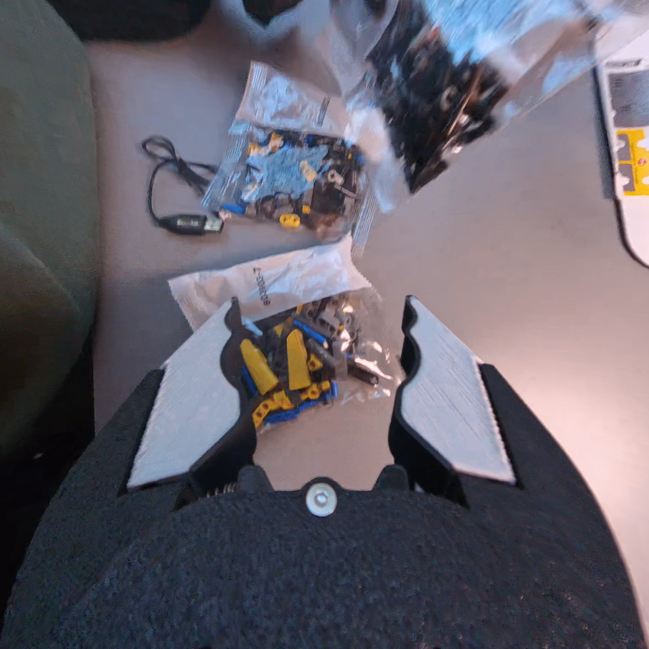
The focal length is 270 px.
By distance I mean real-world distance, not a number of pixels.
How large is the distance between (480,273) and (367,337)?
0.102 meters

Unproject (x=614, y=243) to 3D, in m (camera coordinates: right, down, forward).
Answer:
(0.226, -0.063, 0.212)

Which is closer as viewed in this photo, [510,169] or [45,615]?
[45,615]

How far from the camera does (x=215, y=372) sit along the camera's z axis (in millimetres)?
86

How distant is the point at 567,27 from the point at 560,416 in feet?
0.706

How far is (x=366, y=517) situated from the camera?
0.161ft

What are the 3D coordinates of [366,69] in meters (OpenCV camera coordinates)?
(0.023, -0.139, 0.148)

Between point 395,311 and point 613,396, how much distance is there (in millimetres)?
167

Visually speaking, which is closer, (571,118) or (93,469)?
(93,469)

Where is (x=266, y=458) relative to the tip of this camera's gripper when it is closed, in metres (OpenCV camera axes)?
(-0.042, 0.110, 0.042)

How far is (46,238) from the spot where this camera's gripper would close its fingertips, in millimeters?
181

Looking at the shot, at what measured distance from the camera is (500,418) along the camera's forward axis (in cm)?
7.2

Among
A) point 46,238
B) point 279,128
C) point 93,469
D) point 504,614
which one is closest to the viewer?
point 504,614

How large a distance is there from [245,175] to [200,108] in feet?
0.259

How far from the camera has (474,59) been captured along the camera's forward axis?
11.0cm

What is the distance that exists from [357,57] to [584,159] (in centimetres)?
20.6

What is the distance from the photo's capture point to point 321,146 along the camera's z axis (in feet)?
0.697

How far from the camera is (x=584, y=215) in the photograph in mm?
215

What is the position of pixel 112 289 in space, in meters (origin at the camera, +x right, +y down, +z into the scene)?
(-0.165, -0.027, 0.212)

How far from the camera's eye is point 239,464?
71 mm

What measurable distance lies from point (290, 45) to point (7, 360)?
12.55 inches

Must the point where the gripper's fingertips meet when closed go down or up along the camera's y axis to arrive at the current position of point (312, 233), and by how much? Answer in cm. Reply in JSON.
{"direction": "up", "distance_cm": 5.8}

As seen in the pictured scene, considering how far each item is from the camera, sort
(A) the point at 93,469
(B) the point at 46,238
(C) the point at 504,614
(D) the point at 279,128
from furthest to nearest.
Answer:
(D) the point at 279,128 > (B) the point at 46,238 > (A) the point at 93,469 > (C) the point at 504,614

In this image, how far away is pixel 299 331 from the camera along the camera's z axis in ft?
0.597

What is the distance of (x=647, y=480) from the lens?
19.0cm

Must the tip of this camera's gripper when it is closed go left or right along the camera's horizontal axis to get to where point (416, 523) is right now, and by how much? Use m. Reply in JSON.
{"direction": "right", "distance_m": 0.016}

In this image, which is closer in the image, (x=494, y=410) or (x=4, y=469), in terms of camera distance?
(x=494, y=410)
